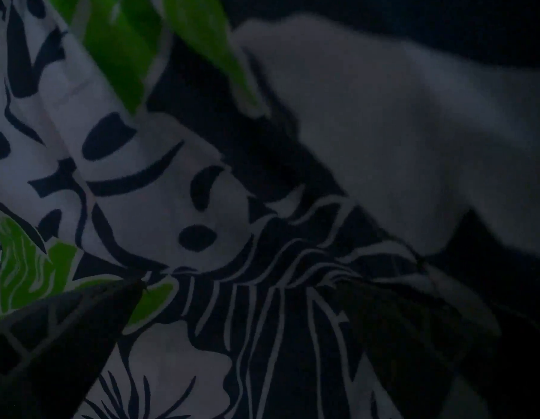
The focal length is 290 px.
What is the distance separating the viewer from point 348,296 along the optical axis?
0.353 feet

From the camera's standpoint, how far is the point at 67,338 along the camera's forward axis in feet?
0.22

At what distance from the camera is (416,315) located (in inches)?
3.20

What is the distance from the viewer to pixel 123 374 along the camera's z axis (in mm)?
153

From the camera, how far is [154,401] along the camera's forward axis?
15.2cm

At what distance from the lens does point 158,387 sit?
0.15 m

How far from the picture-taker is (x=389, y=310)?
0.09 metres

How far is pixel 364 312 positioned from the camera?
9.6 centimetres

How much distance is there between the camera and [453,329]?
0.232 ft
